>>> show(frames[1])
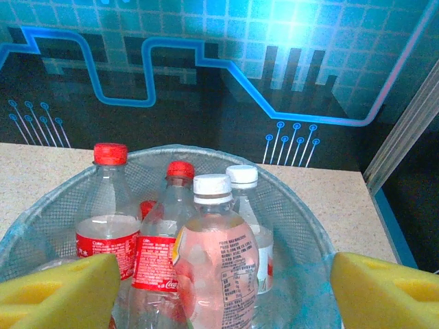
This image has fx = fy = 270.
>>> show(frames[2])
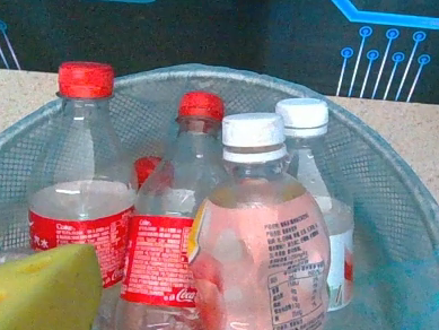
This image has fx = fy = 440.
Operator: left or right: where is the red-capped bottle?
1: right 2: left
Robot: 2
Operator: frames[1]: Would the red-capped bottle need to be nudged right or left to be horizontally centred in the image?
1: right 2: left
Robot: 1
